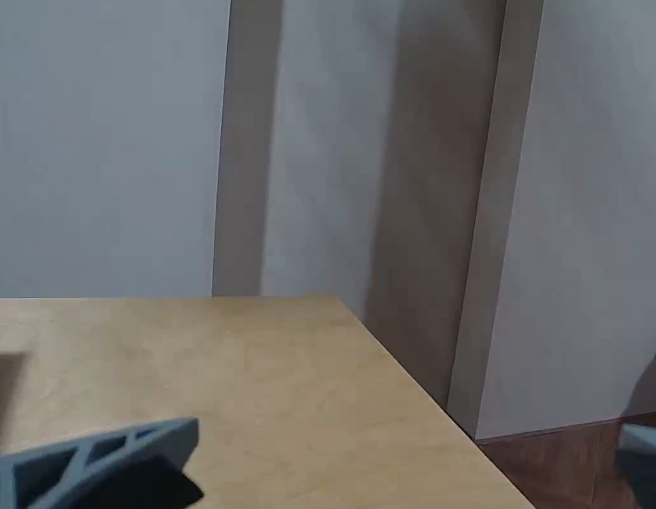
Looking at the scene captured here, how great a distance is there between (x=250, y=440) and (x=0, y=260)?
113.1 centimetres

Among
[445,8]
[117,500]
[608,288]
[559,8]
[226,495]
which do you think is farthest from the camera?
[608,288]

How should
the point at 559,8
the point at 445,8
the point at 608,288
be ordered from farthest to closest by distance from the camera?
the point at 608,288, the point at 445,8, the point at 559,8

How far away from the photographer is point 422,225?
1.81m

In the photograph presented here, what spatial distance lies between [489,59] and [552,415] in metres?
1.14

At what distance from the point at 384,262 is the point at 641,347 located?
0.96 metres

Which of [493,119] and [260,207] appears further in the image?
[493,119]

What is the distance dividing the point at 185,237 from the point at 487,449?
3.556ft

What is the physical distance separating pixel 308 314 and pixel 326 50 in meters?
1.15

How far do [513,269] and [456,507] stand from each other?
1.46 metres

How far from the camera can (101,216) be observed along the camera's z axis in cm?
134.9

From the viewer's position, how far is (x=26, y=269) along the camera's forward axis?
1330mm

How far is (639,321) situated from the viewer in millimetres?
1942

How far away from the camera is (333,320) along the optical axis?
0.58m

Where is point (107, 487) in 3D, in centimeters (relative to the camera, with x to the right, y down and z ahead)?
(-3.1, 3.3, 8.8)

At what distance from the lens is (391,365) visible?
499mm

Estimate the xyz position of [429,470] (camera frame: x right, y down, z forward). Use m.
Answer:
(0.058, 0.128, 0.360)

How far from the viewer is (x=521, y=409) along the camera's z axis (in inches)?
73.84

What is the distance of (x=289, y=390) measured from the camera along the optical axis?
17.51 inches

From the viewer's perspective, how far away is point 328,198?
169.4 cm

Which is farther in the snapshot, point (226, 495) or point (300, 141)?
point (300, 141)

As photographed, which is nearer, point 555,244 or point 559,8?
point 559,8

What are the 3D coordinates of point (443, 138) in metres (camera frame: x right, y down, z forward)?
(0.323, -0.332, 1.757)
